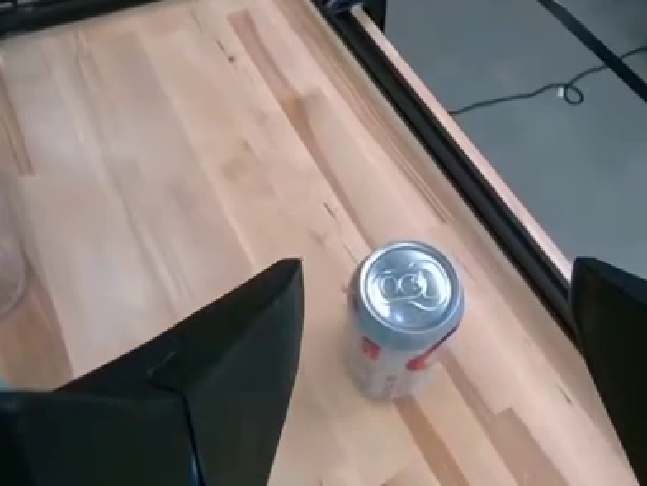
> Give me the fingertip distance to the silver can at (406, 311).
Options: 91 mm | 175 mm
175 mm
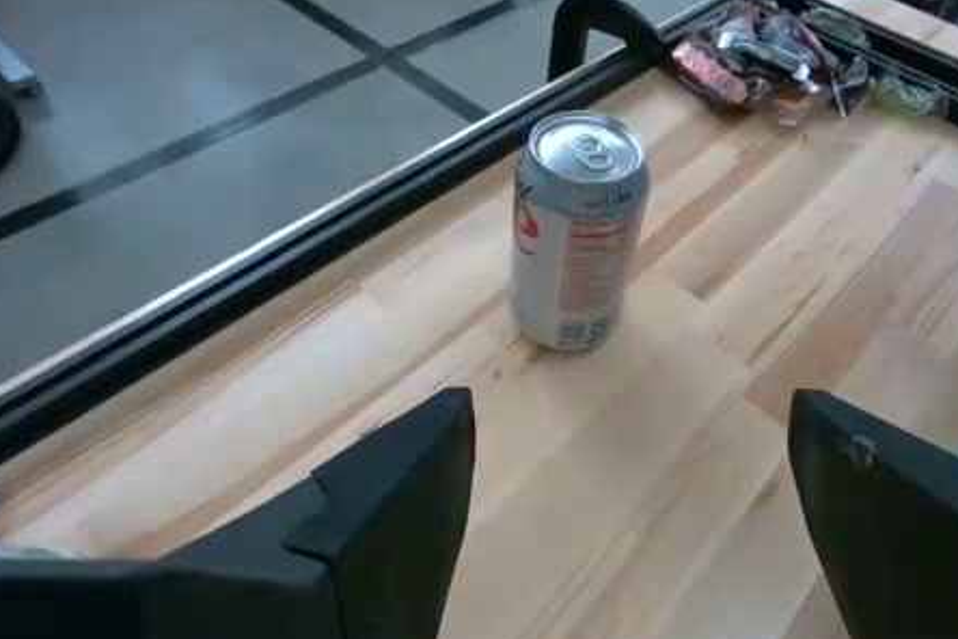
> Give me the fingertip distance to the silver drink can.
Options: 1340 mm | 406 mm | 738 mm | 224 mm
224 mm
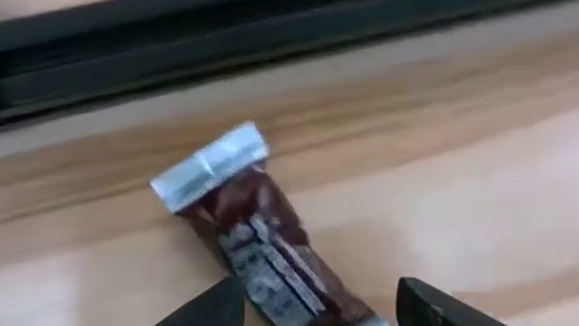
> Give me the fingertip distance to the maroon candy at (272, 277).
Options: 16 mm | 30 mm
16 mm
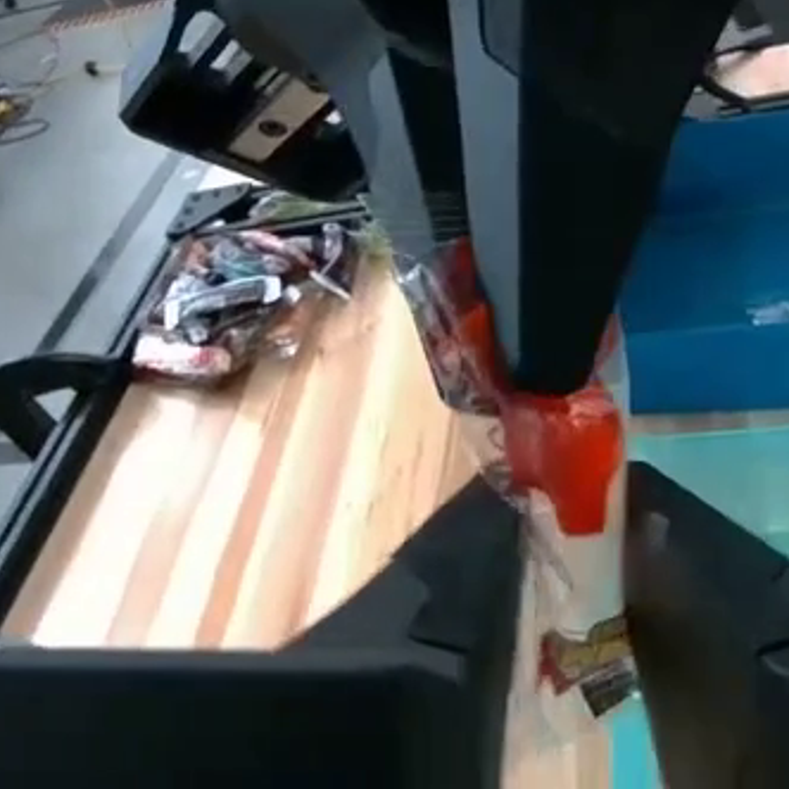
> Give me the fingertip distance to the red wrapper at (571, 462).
18 mm
